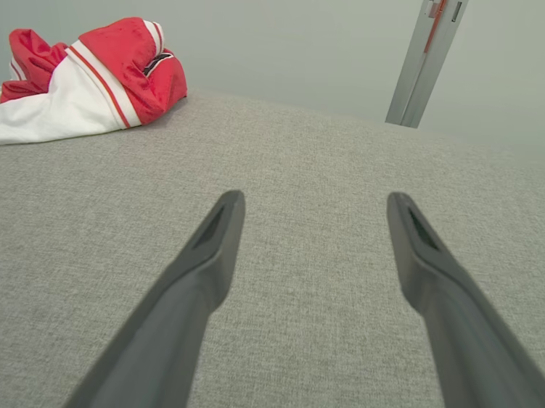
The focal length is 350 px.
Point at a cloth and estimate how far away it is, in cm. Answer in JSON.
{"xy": [116, 85], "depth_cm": 32.2}
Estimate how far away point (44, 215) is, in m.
0.23
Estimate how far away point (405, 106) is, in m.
0.75
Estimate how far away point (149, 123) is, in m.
0.34
